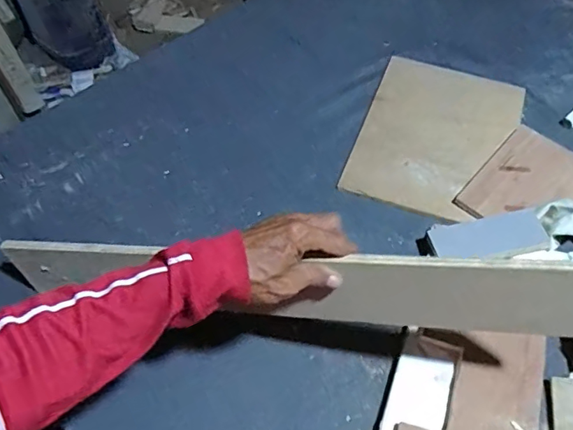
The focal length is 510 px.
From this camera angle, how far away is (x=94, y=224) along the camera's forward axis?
72.0 cm

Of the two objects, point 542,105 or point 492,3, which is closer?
point 542,105

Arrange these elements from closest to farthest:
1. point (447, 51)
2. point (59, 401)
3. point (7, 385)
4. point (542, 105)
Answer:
1. point (7, 385)
2. point (59, 401)
3. point (542, 105)
4. point (447, 51)

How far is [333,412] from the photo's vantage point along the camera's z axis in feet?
1.873

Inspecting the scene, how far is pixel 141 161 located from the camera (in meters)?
0.793

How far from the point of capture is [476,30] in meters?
0.980

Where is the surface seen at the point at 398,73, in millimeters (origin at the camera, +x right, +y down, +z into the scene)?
(197, -249, 881)

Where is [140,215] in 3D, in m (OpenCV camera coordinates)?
(-0.204, 0.000, 0.728)

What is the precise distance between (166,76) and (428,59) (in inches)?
18.93

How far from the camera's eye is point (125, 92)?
0.885 m

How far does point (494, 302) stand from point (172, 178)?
49.7cm

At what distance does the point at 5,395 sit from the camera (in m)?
0.368

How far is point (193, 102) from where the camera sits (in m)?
0.842

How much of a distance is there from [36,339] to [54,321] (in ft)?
0.054

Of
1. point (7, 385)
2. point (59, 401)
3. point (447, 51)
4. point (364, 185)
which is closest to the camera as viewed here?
point (7, 385)

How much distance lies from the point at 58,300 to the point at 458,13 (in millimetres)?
909

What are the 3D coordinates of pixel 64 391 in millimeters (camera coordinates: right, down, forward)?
(-171, 136, 405)

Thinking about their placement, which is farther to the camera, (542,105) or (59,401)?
(542,105)

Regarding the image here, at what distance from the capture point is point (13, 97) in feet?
5.566

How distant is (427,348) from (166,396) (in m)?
0.304

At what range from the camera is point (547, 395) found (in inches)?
22.31

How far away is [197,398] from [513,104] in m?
0.651

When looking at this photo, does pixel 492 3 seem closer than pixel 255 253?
No
